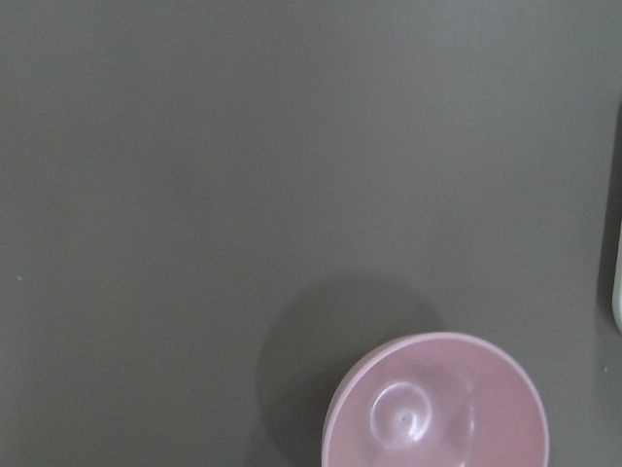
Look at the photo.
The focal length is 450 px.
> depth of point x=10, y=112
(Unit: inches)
roughly 9.8 inches
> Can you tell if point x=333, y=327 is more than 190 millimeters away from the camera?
yes
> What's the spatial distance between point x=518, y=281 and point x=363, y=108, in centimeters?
roughly 15.6 centimeters
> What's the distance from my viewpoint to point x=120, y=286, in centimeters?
roughly 25.7 centimeters
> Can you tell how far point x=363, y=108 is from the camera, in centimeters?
roughly 28.9 centimeters
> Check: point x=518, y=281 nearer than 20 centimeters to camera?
no
